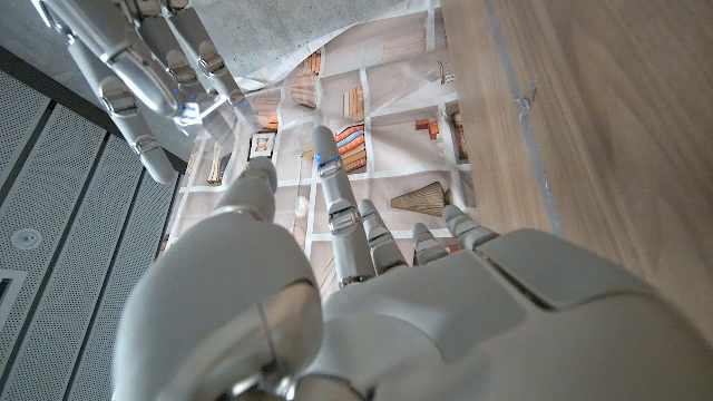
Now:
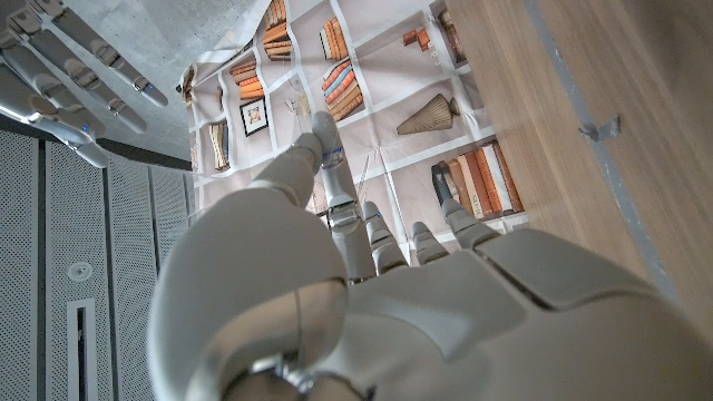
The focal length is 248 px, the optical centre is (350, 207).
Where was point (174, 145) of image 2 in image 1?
[180, 145]
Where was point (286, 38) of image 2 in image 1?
[313, 89]
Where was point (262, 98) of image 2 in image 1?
[274, 132]
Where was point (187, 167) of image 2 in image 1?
[182, 170]
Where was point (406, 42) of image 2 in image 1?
[417, 127]
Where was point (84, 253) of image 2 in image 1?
[40, 221]
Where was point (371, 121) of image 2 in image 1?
[368, 186]
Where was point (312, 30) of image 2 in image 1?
[338, 90]
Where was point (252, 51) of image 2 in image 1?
[279, 90]
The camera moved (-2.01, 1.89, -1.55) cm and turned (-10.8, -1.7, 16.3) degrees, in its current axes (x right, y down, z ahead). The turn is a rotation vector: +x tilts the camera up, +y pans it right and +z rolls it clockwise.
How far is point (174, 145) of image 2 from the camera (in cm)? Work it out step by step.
Match in image 1: (180, 145)
Lens distortion: small
Without the rotation = (180, 145) rotated by (10.8, 1.7, -16.3) degrees = (165, 147)
Disparity in x = 165 − 174 = -9 px, too small to triangulate
Depth by eye ≈ 144.6 cm
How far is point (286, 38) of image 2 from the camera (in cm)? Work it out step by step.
Match in image 1: (313, 89)
Lens distortion: small, but non-square pixels can throw off triangulation
Depth by eye ≈ 76.5 cm
